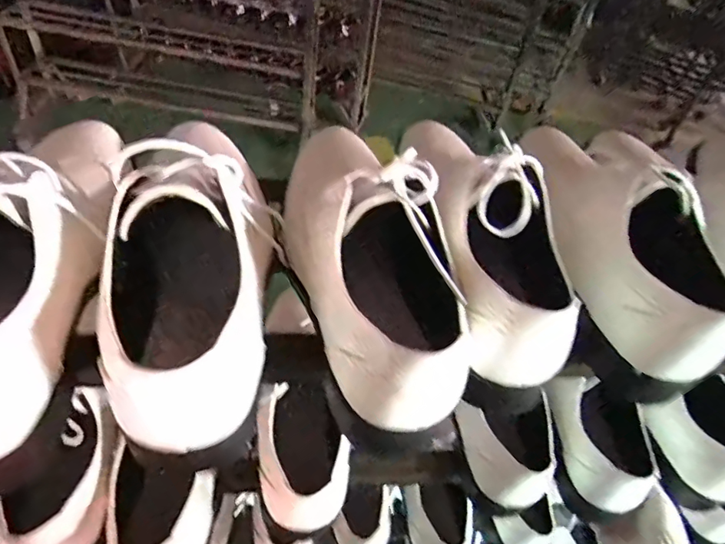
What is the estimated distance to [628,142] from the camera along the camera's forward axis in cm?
48.9

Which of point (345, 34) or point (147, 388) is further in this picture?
point (345, 34)

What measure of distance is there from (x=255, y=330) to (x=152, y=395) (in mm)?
65

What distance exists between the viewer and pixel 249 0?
7.210ft

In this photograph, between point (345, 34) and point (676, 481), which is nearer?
point (676, 481)

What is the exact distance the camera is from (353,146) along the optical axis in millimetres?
416

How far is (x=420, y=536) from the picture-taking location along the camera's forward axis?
0.646 m

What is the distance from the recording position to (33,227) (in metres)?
0.259

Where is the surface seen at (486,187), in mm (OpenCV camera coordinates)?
(79, -53, 315)

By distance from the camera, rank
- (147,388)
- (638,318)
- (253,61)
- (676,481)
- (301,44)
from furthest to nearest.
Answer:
1. (253,61)
2. (301,44)
3. (676,481)
4. (638,318)
5. (147,388)

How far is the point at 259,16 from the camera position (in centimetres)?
227.1

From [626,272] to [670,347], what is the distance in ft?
0.177

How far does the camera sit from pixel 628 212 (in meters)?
0.339

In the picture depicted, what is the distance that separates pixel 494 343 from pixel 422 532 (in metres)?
0.461

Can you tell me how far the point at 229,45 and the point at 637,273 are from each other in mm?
2688

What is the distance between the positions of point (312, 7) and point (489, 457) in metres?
2.139

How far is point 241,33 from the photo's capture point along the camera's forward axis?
2.476 metres

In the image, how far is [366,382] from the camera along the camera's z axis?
26.1 cm

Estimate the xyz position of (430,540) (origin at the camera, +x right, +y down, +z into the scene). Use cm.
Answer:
(8.8, 34.3, 63.5)

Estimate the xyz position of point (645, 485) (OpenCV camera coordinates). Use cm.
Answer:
(26.3, 19.8, 45.3)

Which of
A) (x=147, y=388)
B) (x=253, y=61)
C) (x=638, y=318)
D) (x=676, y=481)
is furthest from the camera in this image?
(x=253, y=61)
